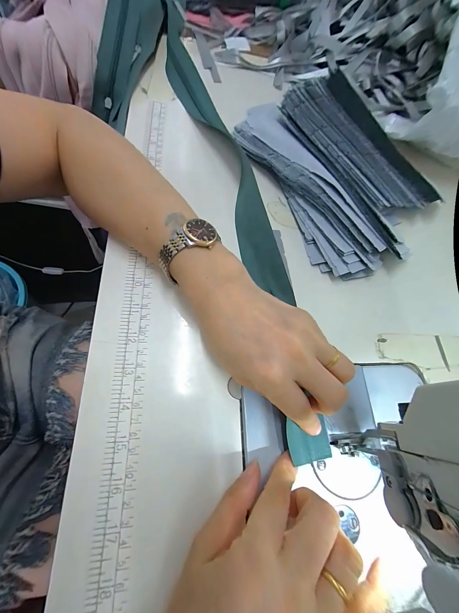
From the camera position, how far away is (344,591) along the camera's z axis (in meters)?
0.128

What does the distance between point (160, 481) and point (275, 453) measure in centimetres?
8.7

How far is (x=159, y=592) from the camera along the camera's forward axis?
153 millimetres

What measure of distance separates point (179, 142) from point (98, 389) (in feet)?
0.941

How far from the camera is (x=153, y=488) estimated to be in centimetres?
17.3

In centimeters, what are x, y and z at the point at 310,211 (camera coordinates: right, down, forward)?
(9.2, -10.7, 28.0)

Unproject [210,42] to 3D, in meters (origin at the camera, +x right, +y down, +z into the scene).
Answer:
(-0.031, -0.426, 0.401)

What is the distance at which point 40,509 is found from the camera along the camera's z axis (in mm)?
320

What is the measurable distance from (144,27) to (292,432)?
54.5 centimetres

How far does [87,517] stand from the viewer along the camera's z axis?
160 millimetres

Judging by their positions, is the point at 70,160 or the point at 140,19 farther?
the point at 140,19

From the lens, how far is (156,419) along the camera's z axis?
190 mm

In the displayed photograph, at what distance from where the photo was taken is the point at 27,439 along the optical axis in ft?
1.083

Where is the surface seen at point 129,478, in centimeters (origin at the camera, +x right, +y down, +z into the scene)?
(-6.9, 12.0, 17.3)

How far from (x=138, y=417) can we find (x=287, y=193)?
10.93 inches

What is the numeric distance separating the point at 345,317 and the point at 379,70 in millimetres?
393

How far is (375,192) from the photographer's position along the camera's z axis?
304 millimetres

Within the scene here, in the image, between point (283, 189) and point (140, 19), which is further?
point (140, 19)

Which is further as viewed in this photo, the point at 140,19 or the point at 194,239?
the point at 140,19

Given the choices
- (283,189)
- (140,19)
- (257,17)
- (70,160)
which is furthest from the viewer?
(257,17)

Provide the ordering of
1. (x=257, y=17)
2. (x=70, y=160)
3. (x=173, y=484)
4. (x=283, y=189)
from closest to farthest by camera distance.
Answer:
1. (x=173, y=484)
2. (x=70, y=160)
3. (x=283, y=189)
4. (x=257, y=17)

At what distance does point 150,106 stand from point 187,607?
45.7 cm

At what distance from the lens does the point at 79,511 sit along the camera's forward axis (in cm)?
16.1
